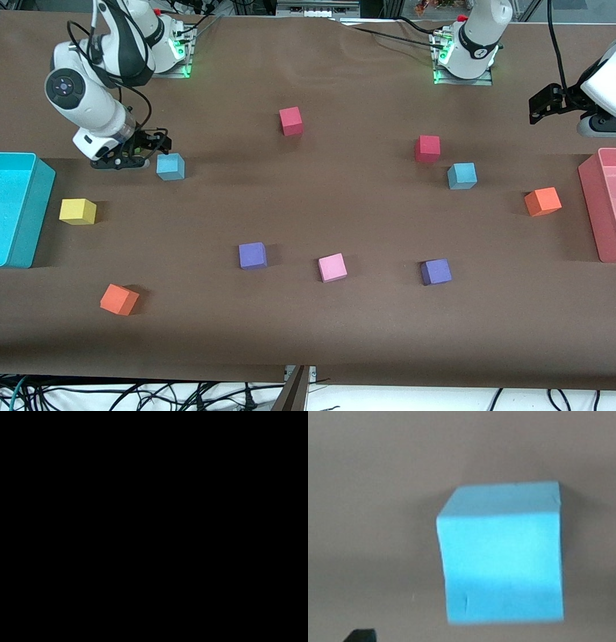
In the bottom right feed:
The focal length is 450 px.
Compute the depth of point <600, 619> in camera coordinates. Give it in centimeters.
29.9 cm
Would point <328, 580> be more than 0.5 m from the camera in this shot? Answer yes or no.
No
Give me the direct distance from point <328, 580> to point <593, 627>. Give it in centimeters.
18.0 cm
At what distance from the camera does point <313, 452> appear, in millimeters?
290 mm
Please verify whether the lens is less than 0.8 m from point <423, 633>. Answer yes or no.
Yes
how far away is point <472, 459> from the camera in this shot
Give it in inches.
10.8 in
